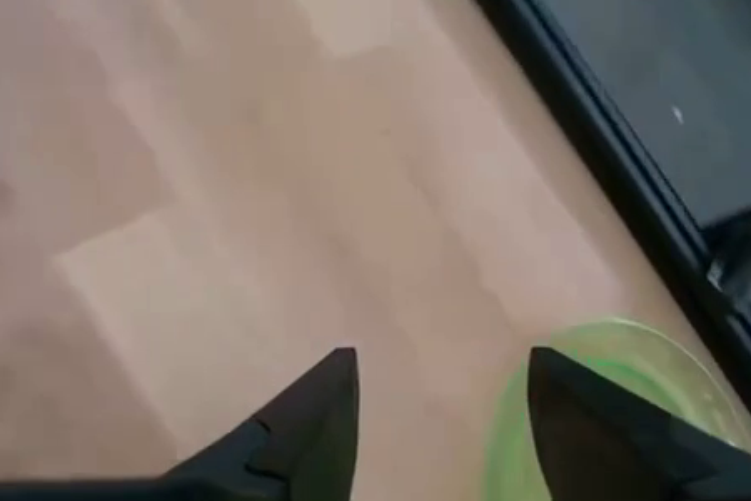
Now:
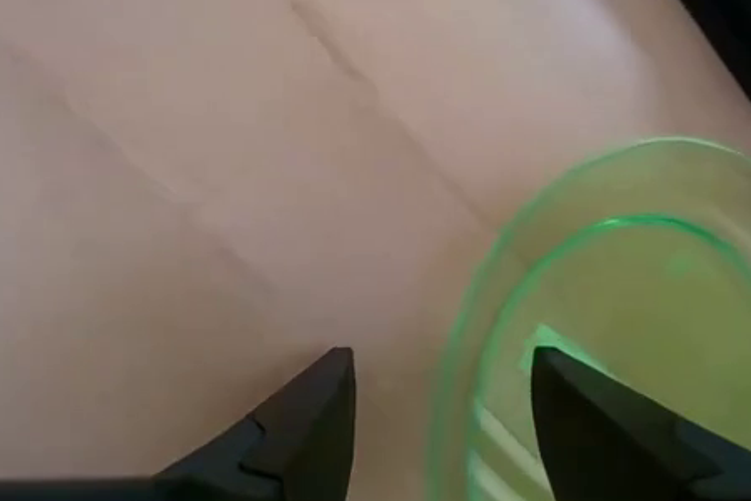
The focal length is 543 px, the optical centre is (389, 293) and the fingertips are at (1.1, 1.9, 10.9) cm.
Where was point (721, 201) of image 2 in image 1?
[659, 364]
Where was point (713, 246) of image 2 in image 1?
[653, 389]
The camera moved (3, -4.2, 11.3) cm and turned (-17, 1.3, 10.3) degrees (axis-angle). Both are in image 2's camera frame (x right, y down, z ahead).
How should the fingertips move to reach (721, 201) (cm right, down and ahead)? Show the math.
Match in image 1: (659, 364)
Lens distortion: small
Without the rotation = (659, 364) rotated by (17, -1.3, -10.3) degrees = (642, 153)
Parallax in x = 642 - 721 = -79 px
Pixels from centre = 642 - 389 = 253 px
Depth = (focal length · move right - pixels from centre · move ahead) / parallax = (543 · 3 - 253 · 11.3) / (-79) = (1629 - 2858.9) / (-79) = -1229.9 / (-79) = 15.6 cm
Right of the camera ≈ 9.7 cm
Down from the camera ≈ -2.7 cm
From the fingertips = (right, down, depth) - fingertips = (9.7, -2.7, 15.6) - (1.1, 1.9, 10.9) = (8.6, -4.6, 4.7) cm
Between the fingers? no
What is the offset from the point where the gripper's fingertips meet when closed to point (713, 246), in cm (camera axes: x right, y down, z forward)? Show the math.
Match in image 1: (653, 389)
Lens distortion: small
Without the rotation = (653, 389) rotated by (17, -1.3, -10.3) degrees = (637, 180)
Parallax in x = 637 - 713 = -76 px
Pixels from centre = 637 - 389 = 248 px
Depth = (focal length · move right - pixels from centre · move ahead) / parallax = (543 · 3 - 248 · 11.3) / (-76) = (1629 - 2802.4) / (-76) = -1173.4 / (-76) = 15.4 cm
Right of the camera = (x - centre x) · depth / focal length = (713 - 389) · 15.4 / 543 = 9.2 cm
Down from the camera = (y - centre y) · depth / focal length = (246 - 293) · 15.4 / 543 = -1.3 cm
From the fingertips = (right, down, depth) - fingertips = (9.2, -1.3, 15.4) - (1.1, 1.9, 10.9) = (8.1, -3.2, 4.5) cm
Between the fingers? no
